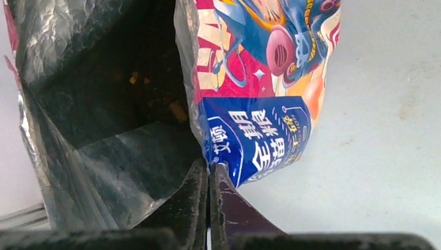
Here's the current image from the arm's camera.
Kindly provide the distance between the surface at 346,177 and the surface at 435,107. Answer: 111 millimetres.
Is the surface at 346,177 or is the surface at 7,144 the farther one from the camera? Answer: The surface at 7,144.
depth check: the surface at 435,107 vs the surface at 37,190, which is farther Answer: The surface at 37,190.
Which one's further back, the surface at 403,22 or the surface at 305,219? Answer: The surface at 305,219.
Camera distance of the surface at 385,79? Answer: 347 millimetres.
How much is the distance from the surface at 385,79 to the surface at 403,22? Answer: 57 millimetres.
